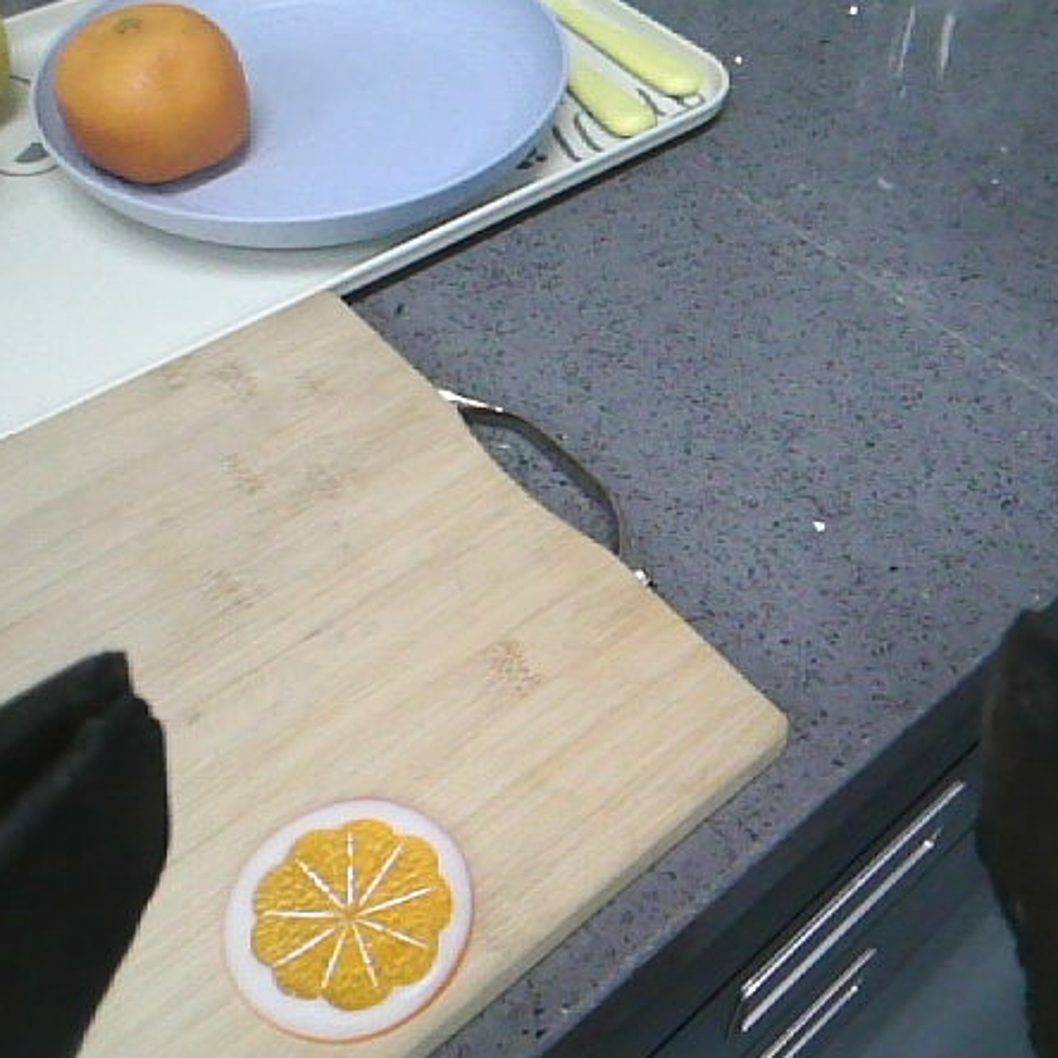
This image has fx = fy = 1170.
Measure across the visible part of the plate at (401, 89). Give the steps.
Actual size ≈ 21.2 cm
Opposite edges: (34, 111), (554, 111)
Apparent size = 554 - 34 = 520 px
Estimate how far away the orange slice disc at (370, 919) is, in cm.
27.9
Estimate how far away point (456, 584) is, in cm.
34.9
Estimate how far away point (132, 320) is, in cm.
44.3
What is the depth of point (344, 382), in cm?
40.4
